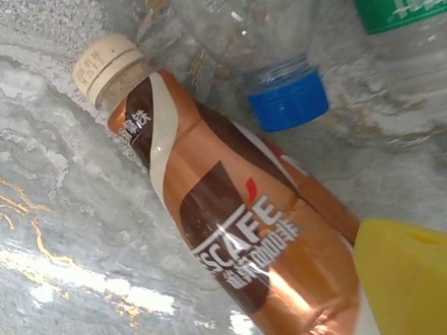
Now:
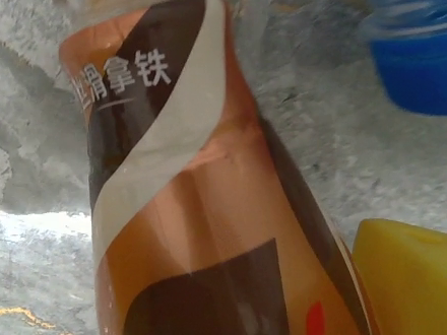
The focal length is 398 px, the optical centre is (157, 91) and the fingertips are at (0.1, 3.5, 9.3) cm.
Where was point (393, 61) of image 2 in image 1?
[258, 103]
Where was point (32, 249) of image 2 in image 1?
[75, 218]
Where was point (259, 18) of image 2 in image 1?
[206, 86]
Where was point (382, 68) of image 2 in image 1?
[255, 108]
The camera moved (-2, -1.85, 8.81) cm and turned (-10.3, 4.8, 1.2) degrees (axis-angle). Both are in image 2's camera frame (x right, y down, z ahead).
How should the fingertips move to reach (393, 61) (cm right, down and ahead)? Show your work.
In image 1: (258, 103)
Lens distortion: small
With the camera's turn undone = (258, 103) rotated by (10.3, -4.8, -1.2) degrees = (223, 30)
Shift in x = 223 - 393 = -170 px
Pixels from centre = 223 - 157 = 66 px
Depth = (focal length * move right - pixels from centre * move ahead) / shift = (398 * (-2) - 66 * 8.81) / (-170) = (-796 - 581.46) / (-170) = -1377.46 / (-170) = 8.1 cm
Right of the camera = (x - centre x) * depth / focal length = (393 - 157) * 8.1 / 398 = 4.8 cm
Down from the camera = (y - centre y) * depth / focal length = (61 - 91) * 8.1 / 398 = -0.6 cm
Offset = (right, down, depth) - fingertips = (4.8, -0.6, 8.1) - (0.1, 3.5, 9.3) = (4.7, -4.1, -1.2) cm
Is that point where the fingertips would close? no
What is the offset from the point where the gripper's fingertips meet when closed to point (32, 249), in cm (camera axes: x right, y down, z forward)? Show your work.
In image 1: (75, 218)
Lens distortion: small
With the camera's turn undone = (75, 218) rotated by (10.3, -4.8, -1.2) degrees = (45, 146)
Shift in y = 146 - 249 = -103 px
Pixels from centre = 146 - 91 = 55 px
Depth = (focal length * move down - pixels from centre * move ahead) / shift = (398 * (-1.85) - 55 * 8.81) / (-103) = (-736.3 - 484.55) / (-103) = -1220.85 / (-103) = 11.9 cm
Right of the camera = (x - centre x) * depth / focal length = (32 - 157) * 11.9 / 398 = -3.7 cm
Down from the camera = (y - centre y) * depth / focal length = (249 - 91) * 11.9 / 398 = 4.7 cm
Offset = (right, down, depth) - fingertips = (-3.7, 4.7, 11.9) - (0.1, 3.5, 9.3) = (-3.8, 1.2, 2.6) cm
Is that point where the fingertips would close? no
